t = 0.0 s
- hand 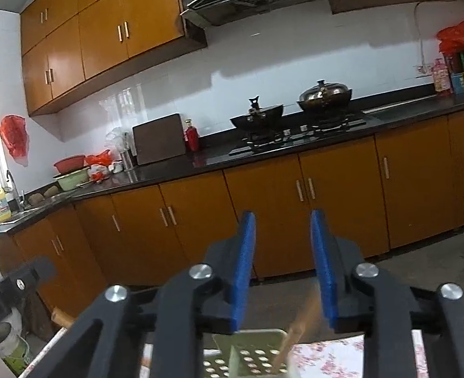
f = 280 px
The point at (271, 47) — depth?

~5.5 ft

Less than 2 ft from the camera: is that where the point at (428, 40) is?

no

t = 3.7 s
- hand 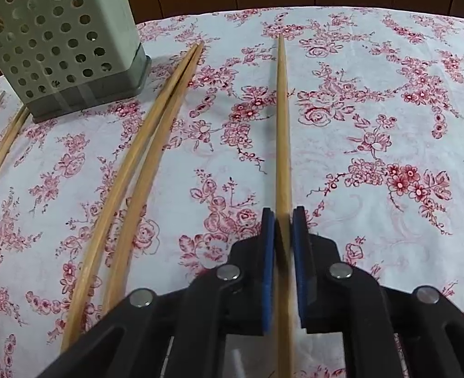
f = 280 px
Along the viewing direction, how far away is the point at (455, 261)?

~0.3 ft

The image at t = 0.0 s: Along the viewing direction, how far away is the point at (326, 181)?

~4.3 ft

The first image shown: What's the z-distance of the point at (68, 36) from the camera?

~5.3 ft

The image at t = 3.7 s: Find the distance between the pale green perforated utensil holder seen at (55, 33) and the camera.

~0.5 ft

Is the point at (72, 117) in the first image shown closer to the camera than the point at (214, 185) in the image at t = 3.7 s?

no

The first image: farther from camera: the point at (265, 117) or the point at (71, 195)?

the point at (71, 195)

